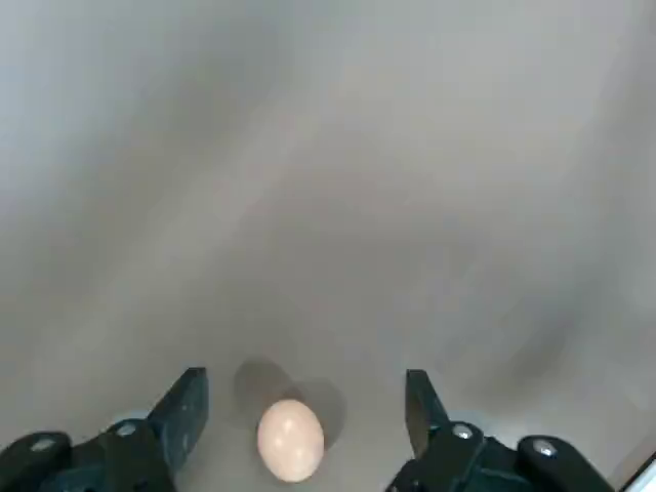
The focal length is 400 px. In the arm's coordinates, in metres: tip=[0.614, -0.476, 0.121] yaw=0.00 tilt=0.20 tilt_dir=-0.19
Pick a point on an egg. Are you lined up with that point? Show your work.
Egg: at (290, 433)
Where the gripper would land: (287, 300)
Error right in the picture ≈ -0.002 m
Error up in the picture ≈ -0.077 m
Picture right, in the arm's axes = (cos(yaw), sin(yaw)) = (cos(0.00), sin(0.00)) = (1.000, 0.000)
Picture up, in the arm's axes = (-sin(yaw), cos(yaw)) = (0.000, 1.000)
Move = error right * picture right + error up * picture up = -0.002 * (1.000, 0.000) + (-0.077) * (0.000, 1.000) = (-0.002, -0.077) m
Goal = tip + move = (0.614, -0.476) + (-0.002, -0.077) = (0.612, -0.553) m
Length of the move = sqrt((-0.002)^2 + (-0.077)^2) = 0.077 m
Lined up (within 0.02 m)? 0.077 >= 0.02, so no
